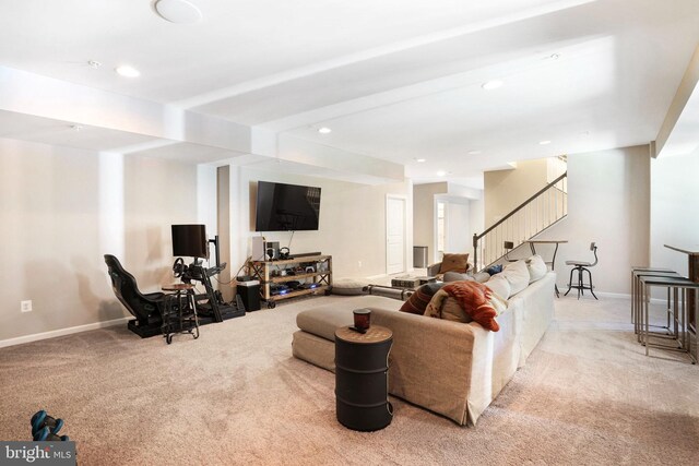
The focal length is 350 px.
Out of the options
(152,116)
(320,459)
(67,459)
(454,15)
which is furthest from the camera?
(152,116)

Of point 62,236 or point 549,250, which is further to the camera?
point 549,250

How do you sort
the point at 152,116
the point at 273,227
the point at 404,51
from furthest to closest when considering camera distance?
the point at 273,227 → the point at 152,116 → the point at 404,51

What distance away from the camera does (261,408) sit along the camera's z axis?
2.33 metres

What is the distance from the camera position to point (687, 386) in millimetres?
2613

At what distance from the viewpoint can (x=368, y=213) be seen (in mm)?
7812

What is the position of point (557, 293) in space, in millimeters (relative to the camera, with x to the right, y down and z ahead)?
(3577, 1033, 6035)

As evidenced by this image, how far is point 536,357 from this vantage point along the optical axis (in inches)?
126

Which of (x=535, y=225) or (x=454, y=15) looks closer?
(x=454, y=15)

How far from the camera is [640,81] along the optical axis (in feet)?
10.7

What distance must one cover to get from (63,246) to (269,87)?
119 inches

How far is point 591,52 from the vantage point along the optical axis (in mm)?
2729

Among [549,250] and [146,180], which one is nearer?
[146,180]

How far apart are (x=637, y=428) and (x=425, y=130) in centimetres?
379

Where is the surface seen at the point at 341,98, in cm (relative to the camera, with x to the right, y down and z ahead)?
(-8, -139, 364)

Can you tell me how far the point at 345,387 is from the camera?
2.09 meters

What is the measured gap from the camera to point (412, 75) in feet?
10.2

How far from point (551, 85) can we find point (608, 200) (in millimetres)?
3809

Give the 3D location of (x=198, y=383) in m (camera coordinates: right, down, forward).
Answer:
(-1.18, 1.17, 2.73)

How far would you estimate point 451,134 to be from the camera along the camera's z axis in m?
5.02

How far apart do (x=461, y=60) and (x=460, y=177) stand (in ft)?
22.3

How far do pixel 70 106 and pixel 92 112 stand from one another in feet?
0.54

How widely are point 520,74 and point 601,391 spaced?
2.62 meters
